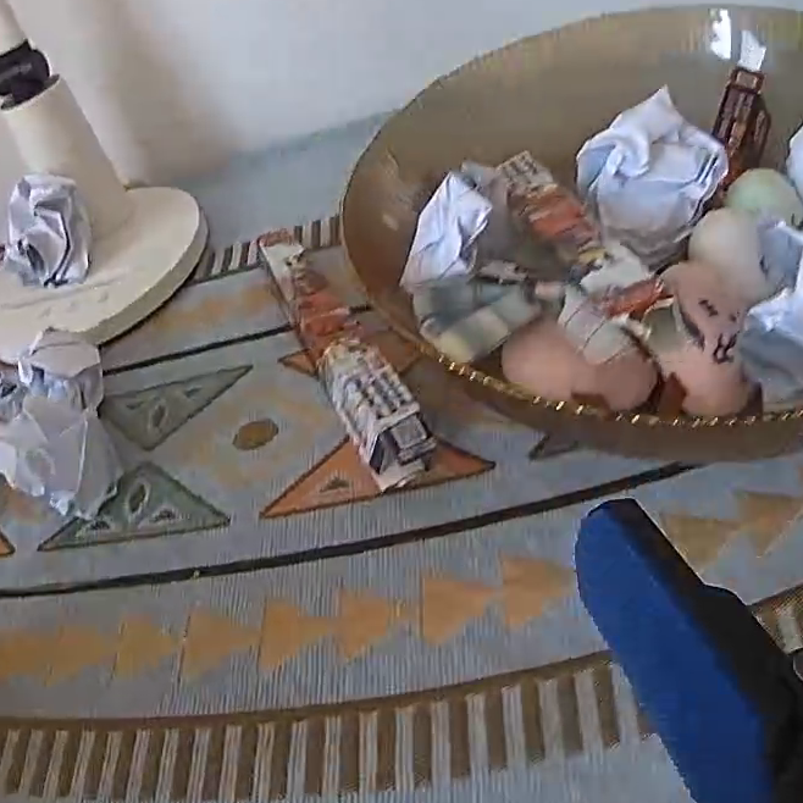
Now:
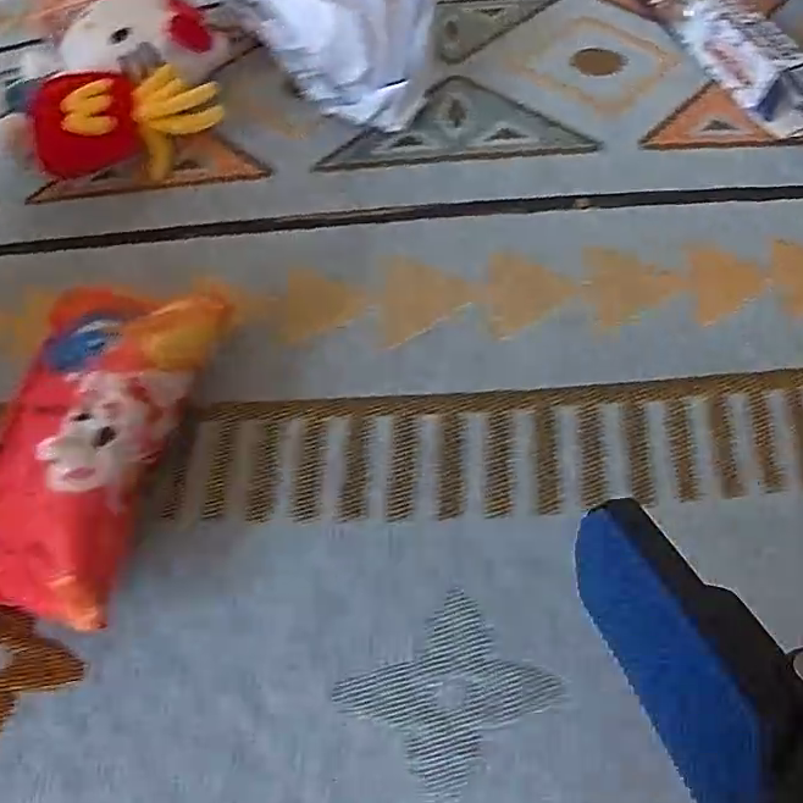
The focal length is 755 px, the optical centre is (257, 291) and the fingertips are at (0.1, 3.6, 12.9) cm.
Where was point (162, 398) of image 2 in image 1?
out of view
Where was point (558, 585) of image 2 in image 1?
out of view
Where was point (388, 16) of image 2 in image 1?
[54, 447]
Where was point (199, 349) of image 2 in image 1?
out of view
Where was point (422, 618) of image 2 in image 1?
out of view
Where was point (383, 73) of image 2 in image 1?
[59, 487]
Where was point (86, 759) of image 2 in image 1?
out of view
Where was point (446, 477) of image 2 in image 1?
[64, 773]
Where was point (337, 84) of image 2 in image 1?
[38, 494]
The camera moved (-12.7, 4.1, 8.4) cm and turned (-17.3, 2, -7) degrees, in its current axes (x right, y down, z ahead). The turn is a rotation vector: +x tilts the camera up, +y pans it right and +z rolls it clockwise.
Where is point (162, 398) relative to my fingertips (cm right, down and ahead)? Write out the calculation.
Match in image 1: out of view, so can't triangulate
Depth by eye ≈ 16.2 cm
Right of the camera = (x - centre x) × depth / focal length = (162 - 257) × 16.2 / 755 = -2.0 cm
Down from the camera = (y - centre y) × depth / focal length = (398 - 291) × 16.2 / 755 = 2.3 cm
Offset = (right, down, depth) - fingertips = (-2.0, 2.3, 16.2) - (0.1, 3.6, 12.9) = (-2.1, -1.3, 3.3) cm
If I closed now, would that point be between the fingertips? no
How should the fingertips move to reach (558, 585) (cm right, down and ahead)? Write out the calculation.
Match in image 1: out of view, so can't triangulate
Depth by eye ≈ 13.5 cm
Right of the camera ≈ 6.1 cm
Down from the camera ≈ 5.9 cm
Offset = (right, down, depth) - fingertips = (6.1, 5.9, 13.5) - (0.1, 3.6, 12.9) = (6.0, 2.3, 0.6) cm
If I closed now, would that point be between the fingertips? no
